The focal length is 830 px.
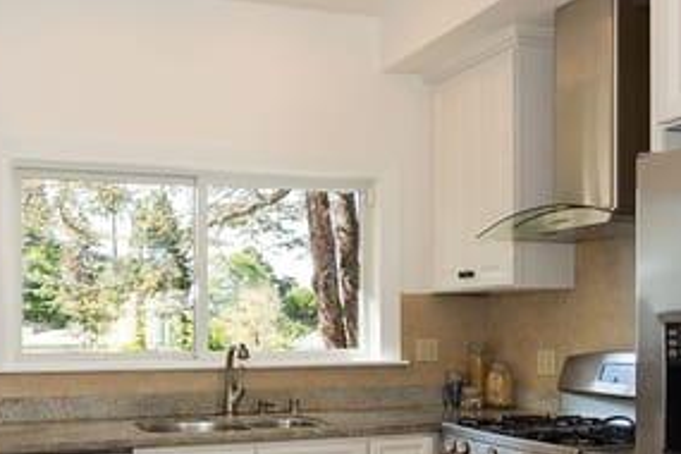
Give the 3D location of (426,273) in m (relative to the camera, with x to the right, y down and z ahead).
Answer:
(0.40, 0.23, 4.08)

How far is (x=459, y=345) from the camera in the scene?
412 cm

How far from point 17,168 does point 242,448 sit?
59.3 inches

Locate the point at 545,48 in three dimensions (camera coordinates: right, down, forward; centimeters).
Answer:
(81, -70, 358)

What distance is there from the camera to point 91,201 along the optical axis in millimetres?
3536

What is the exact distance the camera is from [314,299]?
3.96m

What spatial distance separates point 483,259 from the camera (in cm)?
367

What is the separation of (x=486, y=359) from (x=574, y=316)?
609 mm

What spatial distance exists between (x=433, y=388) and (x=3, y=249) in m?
2.10

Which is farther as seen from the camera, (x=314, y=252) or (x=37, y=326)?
(x=314, y=252)

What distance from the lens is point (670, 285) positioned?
2.23 metres

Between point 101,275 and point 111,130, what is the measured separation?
63 cm

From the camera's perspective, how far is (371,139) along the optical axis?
405cm

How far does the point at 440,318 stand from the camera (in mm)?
4097

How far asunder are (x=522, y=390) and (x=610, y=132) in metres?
1.37

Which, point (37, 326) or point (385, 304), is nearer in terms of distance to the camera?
point (37, 326)

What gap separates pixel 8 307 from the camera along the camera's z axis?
323 centimetres

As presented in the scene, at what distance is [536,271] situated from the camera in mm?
3519

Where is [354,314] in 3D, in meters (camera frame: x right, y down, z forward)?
(0.06, 0.43, 4.05)

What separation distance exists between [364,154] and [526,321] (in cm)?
107

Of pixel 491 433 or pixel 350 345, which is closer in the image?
pixel 491 433
